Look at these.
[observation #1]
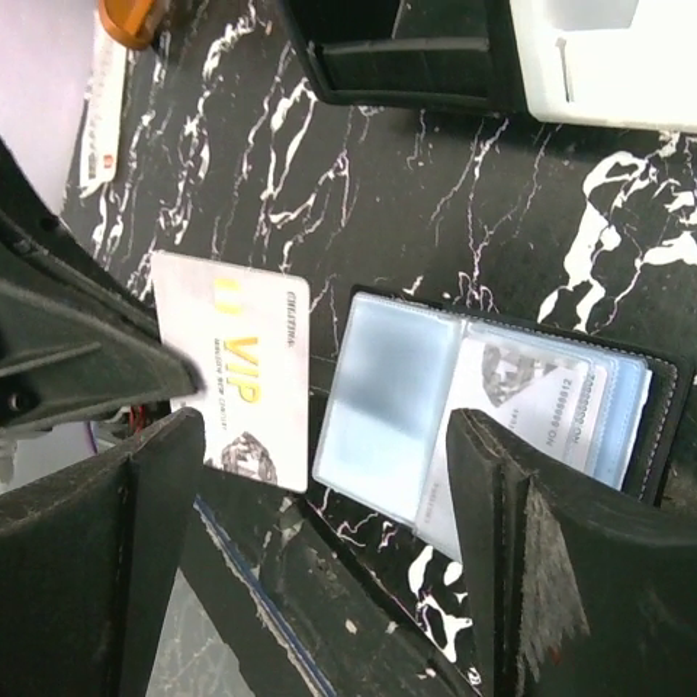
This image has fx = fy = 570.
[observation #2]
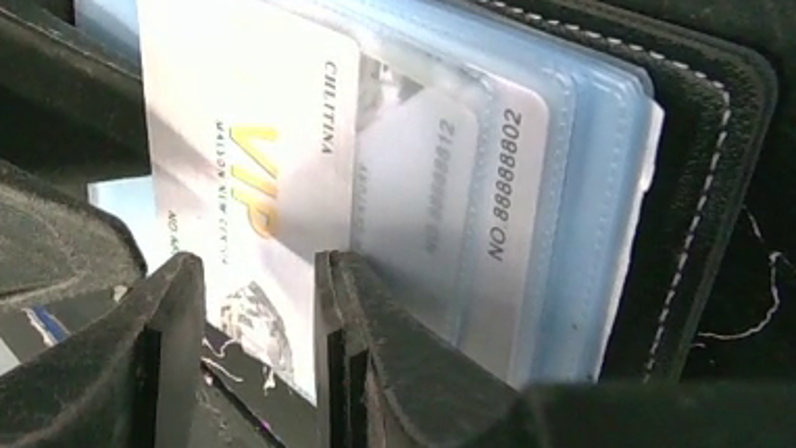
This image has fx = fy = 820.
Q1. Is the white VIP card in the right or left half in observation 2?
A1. left

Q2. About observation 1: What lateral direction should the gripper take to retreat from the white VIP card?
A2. right

